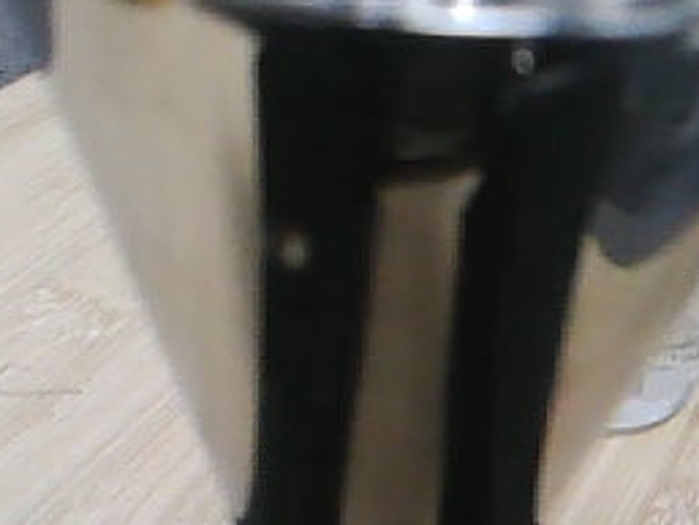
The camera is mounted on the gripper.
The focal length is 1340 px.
Q1. The spot at pixel (433, 197): more than 0.1 meters from the lens or not? Reply YES or NO.
A1. NO

Q2. What's the camera depth reading for the spot at pixel (648, 352)?
A2. Around 0.132 meters

Q3. Farther one, the spot at pixel (474, 523) or the spot at pixel (597, 523)?
A3. The spot at pixel (597, 523)

Q4. What is the depth separation between the spot at pixel (126, 224) and the spot at pixel (586, 518), the farther of the two?
A4. Around 0.131 meters

Q5. In the actual world, the spot at pixel (597, 523) is how far from the spot at pixel (586, 518)?
A5. Around 0.002 meters

